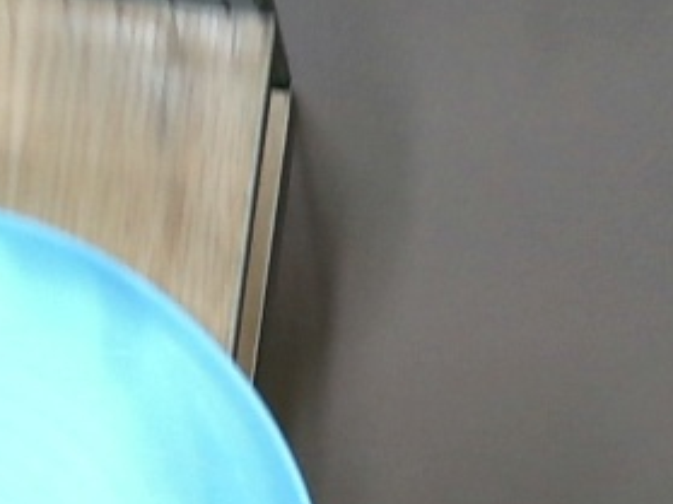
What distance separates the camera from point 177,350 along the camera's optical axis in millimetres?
200

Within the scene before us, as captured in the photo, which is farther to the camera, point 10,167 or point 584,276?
point 584,276

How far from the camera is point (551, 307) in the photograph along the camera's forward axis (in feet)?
1.231

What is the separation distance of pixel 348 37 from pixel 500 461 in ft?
0.591

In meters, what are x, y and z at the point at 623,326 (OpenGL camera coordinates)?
(0.115, -0.030, -0.376)

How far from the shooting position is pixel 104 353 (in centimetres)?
20.3

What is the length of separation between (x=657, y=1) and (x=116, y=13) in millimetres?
243

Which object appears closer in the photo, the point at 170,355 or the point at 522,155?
the point at 170,355

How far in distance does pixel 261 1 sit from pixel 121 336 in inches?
3.12

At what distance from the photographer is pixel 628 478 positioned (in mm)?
381

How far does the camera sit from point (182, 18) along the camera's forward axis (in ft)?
0.671

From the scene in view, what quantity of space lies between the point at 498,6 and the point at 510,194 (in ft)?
0.243

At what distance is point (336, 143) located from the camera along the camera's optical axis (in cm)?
36.7

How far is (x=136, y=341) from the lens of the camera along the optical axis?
0.201 m

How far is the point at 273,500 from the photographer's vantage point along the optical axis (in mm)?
201

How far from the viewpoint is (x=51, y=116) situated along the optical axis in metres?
0.205

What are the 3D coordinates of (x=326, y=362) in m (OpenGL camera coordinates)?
(-0.004, -0.044, -0.374)

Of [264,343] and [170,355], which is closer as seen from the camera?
[170,355]

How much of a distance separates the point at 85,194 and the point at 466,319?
204 millimetres

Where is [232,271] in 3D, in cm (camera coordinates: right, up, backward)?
(-2.3, -0.4, -20.8)

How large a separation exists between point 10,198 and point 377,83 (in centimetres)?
19.1
